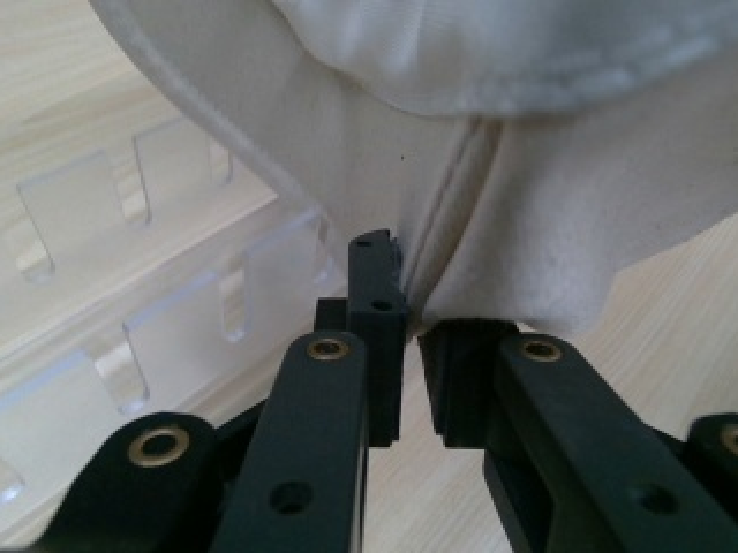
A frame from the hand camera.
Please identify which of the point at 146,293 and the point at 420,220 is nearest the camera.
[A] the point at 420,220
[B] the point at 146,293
A
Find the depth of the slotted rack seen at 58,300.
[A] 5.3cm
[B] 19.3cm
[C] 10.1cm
B
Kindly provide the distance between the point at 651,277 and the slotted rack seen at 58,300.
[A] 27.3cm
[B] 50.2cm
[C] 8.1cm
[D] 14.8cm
A
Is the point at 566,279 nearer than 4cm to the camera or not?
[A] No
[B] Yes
A
